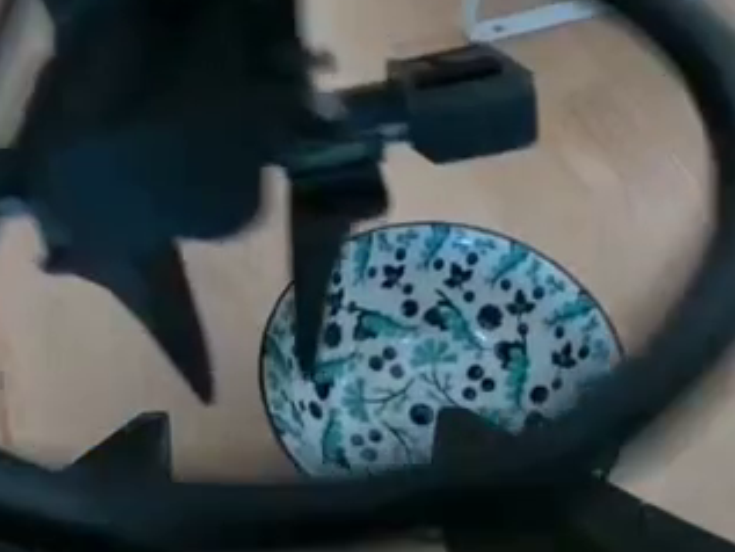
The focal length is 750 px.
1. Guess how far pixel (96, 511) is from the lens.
Somewhere near 0.068 meters.
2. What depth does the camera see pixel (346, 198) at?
Its depth is about 0.208 meters.
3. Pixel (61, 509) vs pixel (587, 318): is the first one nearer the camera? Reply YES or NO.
YES.
